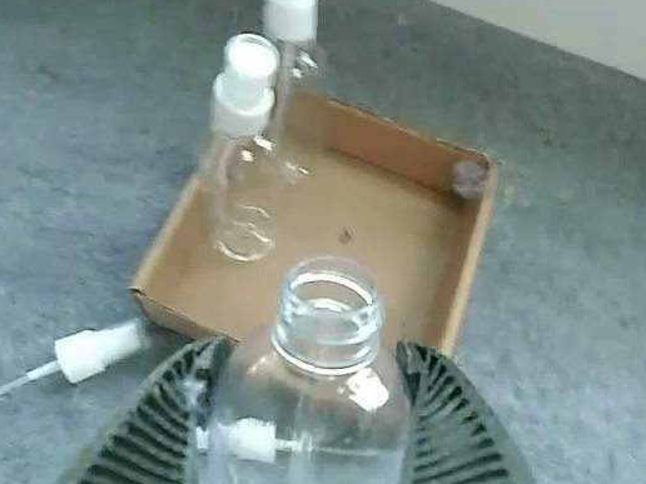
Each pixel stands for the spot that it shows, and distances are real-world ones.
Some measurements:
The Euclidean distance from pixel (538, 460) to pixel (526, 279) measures 102 mm.
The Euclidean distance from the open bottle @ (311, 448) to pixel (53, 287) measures 249 mm.
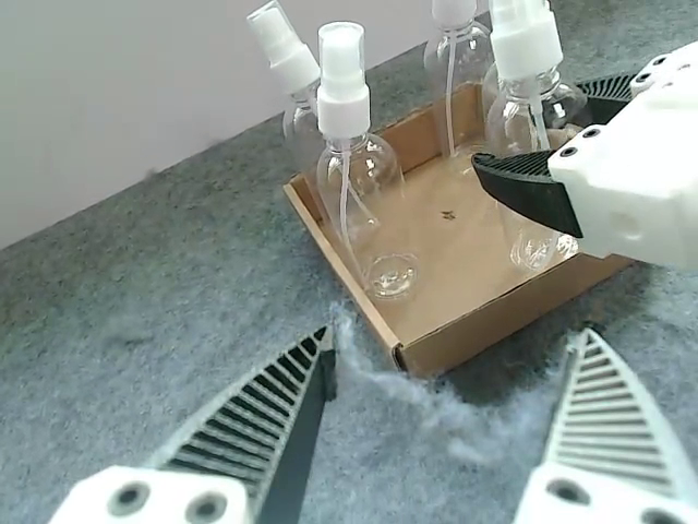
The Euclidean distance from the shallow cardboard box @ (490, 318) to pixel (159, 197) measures 313 mm.
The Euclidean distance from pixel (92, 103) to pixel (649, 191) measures 408 mm.
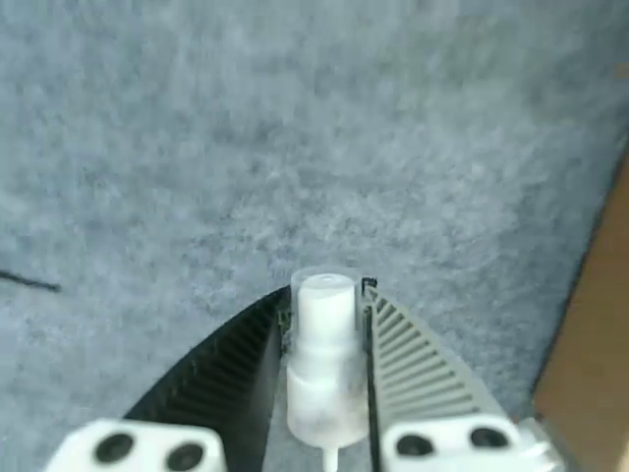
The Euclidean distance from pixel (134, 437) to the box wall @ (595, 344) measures 117 mm.
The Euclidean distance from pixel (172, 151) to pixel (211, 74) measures 24 mm.
